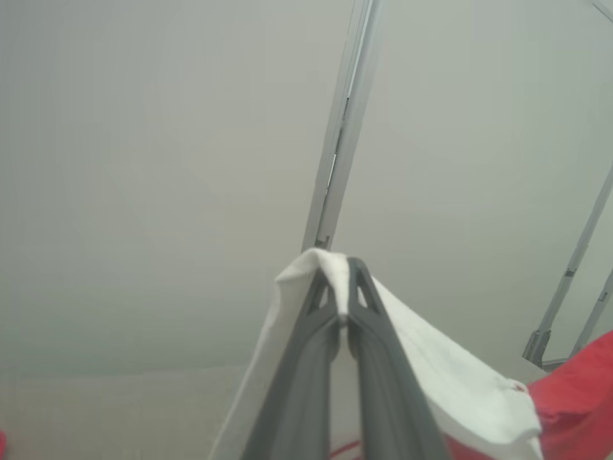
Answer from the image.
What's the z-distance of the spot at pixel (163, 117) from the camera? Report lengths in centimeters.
48.8 cm
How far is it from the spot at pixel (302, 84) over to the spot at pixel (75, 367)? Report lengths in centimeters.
63.5 cm
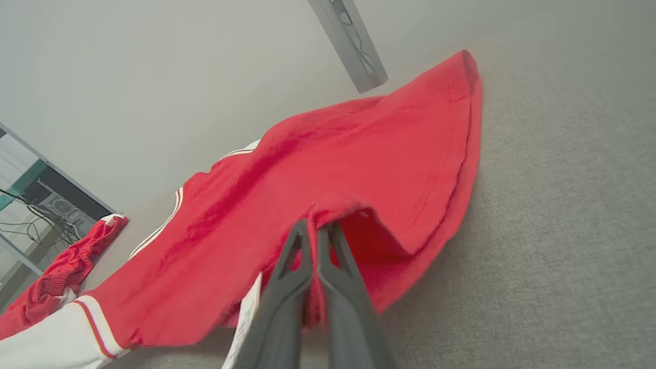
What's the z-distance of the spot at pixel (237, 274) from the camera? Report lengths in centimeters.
25.3 cm
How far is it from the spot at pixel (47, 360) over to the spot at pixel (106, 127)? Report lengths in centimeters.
68.3 cm
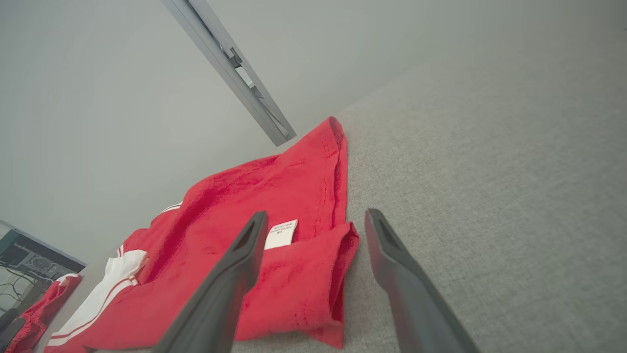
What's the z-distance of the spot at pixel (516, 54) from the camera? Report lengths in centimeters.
23.3 cm
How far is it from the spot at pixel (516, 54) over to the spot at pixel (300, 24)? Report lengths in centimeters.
39.9 cm
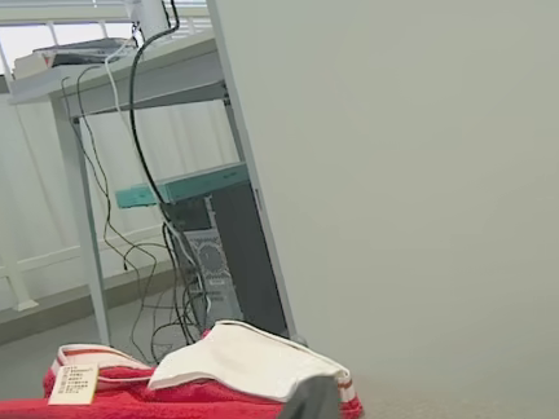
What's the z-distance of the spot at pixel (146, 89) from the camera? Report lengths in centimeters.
118.8 cm
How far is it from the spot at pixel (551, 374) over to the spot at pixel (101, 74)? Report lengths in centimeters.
87.0 cm
